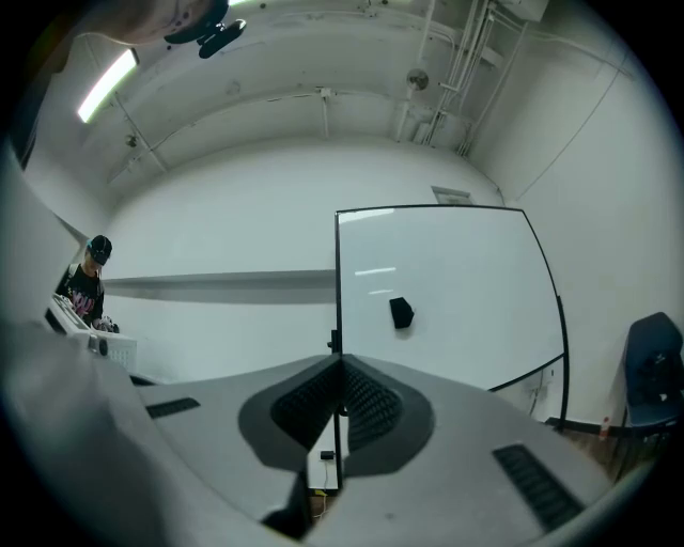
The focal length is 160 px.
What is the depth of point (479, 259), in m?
0.614
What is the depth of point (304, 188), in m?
1.101
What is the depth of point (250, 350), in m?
0.819
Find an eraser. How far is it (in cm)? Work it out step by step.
Location: (401, 313)
Edge pixels: (398, 297), (406, 328)
Size in pixels = sqrt((406 - 398)^2 + (328 - 297)^2) = 32 px
Physical size: about 11.8 cm
Distance = focal length * physical size / size in pixels = 160 * 11.8 / 32 = 59.0 cm
